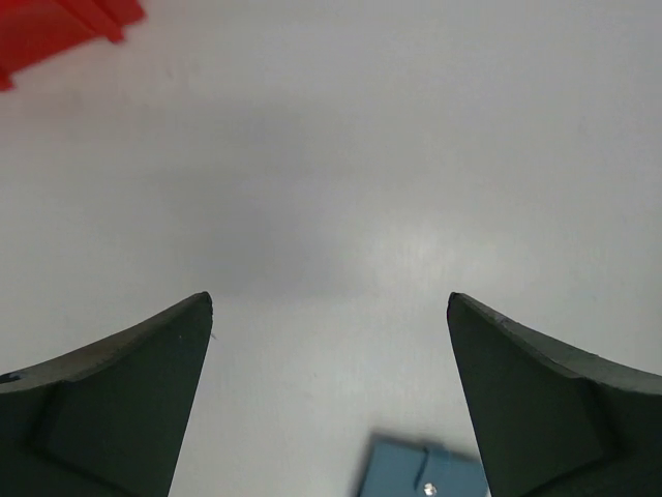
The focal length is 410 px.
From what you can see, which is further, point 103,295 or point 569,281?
point 569,281

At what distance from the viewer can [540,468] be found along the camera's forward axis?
0.275 ft

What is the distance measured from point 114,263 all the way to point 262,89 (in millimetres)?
175

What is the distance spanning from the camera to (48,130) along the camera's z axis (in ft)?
0.976

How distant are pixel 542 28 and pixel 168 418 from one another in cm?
36.4

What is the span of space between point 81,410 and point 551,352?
9.6 cm

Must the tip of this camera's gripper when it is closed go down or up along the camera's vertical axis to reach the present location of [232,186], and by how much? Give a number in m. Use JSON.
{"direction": "up", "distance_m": 0.069}

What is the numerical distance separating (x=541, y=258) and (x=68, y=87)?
38.9 centimetres

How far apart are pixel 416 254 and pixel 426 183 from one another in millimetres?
56

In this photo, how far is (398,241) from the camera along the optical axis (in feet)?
1.061

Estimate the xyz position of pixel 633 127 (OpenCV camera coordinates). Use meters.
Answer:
(0.244, -0.103, 0.326)

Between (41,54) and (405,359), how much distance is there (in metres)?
0.354

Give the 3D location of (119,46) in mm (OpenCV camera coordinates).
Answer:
(-157, -153, 294)

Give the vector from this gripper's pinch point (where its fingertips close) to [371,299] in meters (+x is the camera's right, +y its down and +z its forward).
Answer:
(0.032, 0.019, 0.178)

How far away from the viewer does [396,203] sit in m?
0.320

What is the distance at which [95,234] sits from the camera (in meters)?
0.308

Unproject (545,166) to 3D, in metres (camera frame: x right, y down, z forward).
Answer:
(0.170, -0.071, 0.325)

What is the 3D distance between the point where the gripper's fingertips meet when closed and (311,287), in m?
0.174

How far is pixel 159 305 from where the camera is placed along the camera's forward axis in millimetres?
317

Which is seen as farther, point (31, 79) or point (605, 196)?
point (605, 196)

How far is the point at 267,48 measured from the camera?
30.1 centimetres

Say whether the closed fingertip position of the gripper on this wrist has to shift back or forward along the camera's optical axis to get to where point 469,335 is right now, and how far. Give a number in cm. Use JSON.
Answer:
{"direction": "back", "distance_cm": 2.1}

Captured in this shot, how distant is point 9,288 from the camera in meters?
0.308

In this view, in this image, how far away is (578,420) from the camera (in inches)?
2.78
